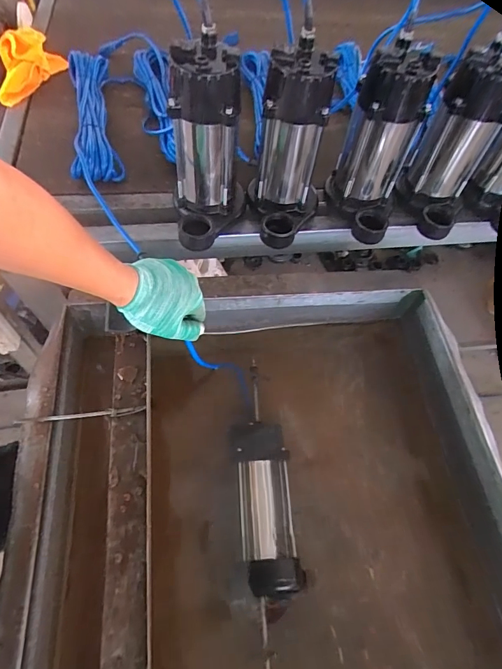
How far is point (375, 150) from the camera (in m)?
0.525
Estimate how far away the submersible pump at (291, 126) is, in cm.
56.4
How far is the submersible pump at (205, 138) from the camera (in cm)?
55.5
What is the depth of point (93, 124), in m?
0.667
